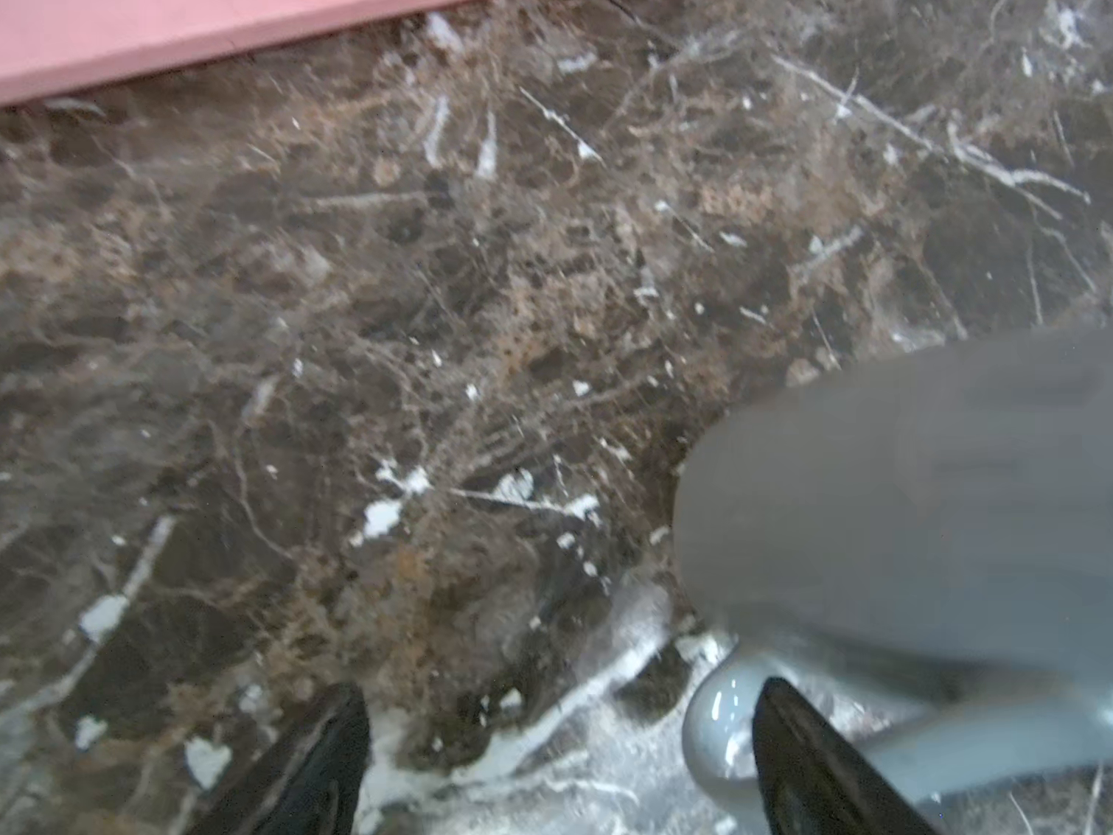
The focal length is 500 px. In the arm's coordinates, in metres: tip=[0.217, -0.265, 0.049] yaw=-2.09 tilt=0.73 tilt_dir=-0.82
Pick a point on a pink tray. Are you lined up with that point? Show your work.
Pink tray: at (44, 40)
Where the gripper would land if lowered straight down: (512, 664)
Offset right in the image ≈ -0.127 m
Offset up in the image ≈ 0.151 m
Image right, in the arm's axes = (cos(yaw), sin(yaw)) = (cos(-2.09), sin(-2.09)) = (-0.496, -0.868)
Image up, in the arm's axes = (-sin(yaw), cos(yaw)) = (0.868, -0.496)
Move = offset right × image right + offset up × image up = -0.127 × (-0.496, -0.868) + 0.151 × (0.868, -0.496) = (0.194, 0.035) m
Target = tip + move = (0.217, -0.265) + (0.194, 0.035) = (0.411, -0.230) m
Distance to move = √(0.194² + 0.035²) = 0.197 m
Lined up (within 0.02 m)? 0.197 ≥ 0.02, so no
